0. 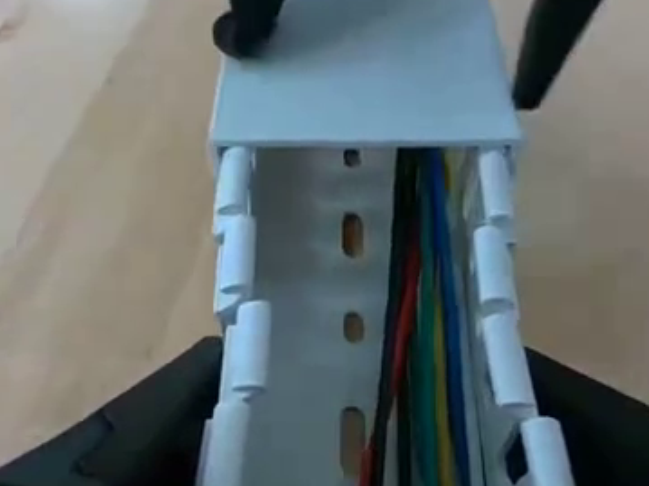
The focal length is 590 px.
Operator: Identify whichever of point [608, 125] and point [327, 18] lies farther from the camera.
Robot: point [608, 125]
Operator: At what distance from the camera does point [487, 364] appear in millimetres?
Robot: 90
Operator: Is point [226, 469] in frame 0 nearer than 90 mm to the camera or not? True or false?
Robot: True
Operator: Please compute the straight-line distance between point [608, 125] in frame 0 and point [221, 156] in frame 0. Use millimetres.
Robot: 155
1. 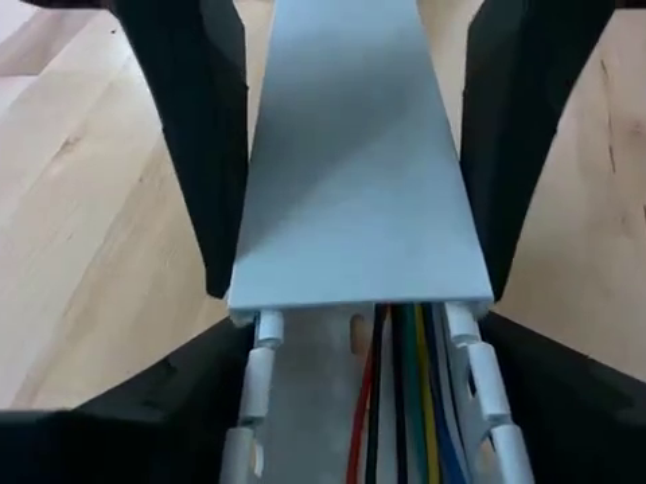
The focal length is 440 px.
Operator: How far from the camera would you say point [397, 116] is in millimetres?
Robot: 110
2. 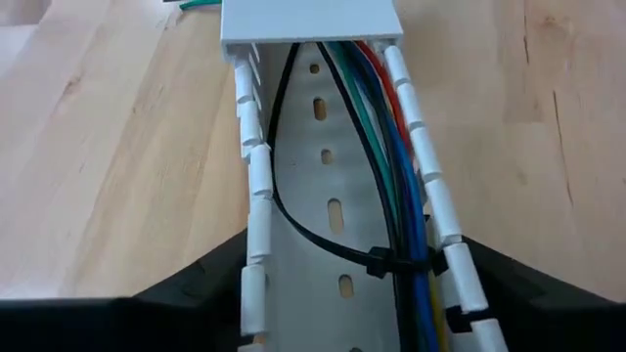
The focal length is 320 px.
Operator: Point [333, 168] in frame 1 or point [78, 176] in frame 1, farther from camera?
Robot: point [78, 176] in frame 1
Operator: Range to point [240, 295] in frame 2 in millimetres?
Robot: 72
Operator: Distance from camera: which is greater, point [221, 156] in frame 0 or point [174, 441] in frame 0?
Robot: point [221, 156] in frame 0
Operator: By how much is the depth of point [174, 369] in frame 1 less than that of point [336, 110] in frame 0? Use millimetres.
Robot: 39
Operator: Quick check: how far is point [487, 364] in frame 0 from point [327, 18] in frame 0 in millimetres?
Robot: 77
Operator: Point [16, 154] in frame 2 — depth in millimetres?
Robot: 159
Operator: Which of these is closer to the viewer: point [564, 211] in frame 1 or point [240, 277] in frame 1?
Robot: point [240, 277] in frame 1
